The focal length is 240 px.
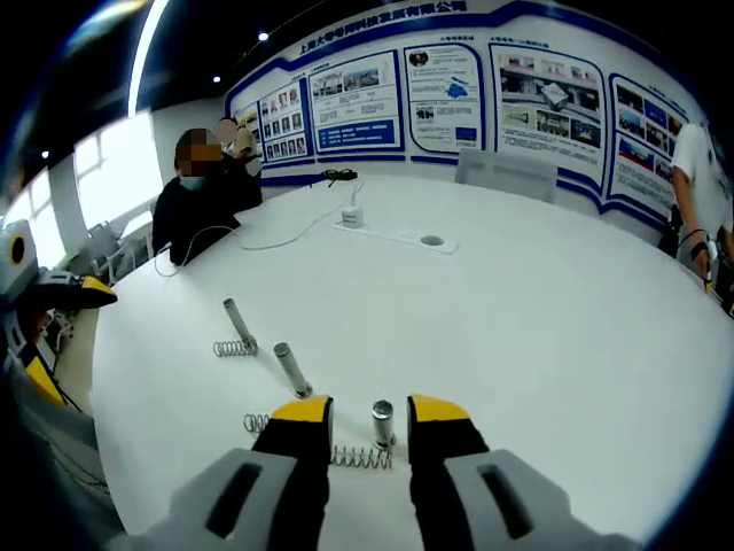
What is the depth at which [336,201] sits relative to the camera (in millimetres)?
694

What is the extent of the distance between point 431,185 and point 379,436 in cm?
86.8

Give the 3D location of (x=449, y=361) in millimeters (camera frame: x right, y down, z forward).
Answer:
(72, 71, 206)

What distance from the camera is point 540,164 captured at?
66.7cm

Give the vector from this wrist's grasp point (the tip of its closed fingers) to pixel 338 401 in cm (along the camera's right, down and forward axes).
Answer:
(-3.1, 3.5, 5.5)

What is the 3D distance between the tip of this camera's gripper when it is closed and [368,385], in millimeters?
72

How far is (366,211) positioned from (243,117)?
13.780 feet

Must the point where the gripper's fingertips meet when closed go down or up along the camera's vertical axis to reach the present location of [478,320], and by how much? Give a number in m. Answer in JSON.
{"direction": "up", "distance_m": 0.021}

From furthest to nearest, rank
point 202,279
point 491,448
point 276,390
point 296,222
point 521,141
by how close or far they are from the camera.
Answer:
point 521,141 → point 296,222 → point 202,279 → point 276,390 → point 491,448

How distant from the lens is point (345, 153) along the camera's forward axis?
2.42 m

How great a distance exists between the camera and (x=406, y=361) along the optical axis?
21.1 centimetres

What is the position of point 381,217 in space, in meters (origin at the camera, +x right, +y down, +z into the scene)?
(0.023, -0.151, 0.534)

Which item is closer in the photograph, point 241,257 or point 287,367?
point 287,367

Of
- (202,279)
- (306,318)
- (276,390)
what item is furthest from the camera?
(202,279)

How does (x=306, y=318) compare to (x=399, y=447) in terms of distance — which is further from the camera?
(x=306, y=318)

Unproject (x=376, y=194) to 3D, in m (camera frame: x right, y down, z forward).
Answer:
(0.017, -0.283, 0.728)

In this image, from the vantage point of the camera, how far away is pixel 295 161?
2910 mm

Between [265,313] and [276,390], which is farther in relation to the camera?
[265,313]

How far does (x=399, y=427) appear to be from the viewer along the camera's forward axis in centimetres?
15.8

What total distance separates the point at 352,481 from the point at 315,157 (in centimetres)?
315.8

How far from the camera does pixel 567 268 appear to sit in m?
0.32

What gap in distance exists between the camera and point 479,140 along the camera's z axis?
158.9cm

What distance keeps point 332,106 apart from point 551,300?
9.276 ft

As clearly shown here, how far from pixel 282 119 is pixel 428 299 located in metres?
3.49

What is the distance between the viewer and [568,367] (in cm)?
17.2

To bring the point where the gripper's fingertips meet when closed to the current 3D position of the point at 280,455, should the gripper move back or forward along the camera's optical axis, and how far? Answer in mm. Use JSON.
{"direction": "back", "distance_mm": 67}

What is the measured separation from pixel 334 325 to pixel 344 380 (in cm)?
7.3
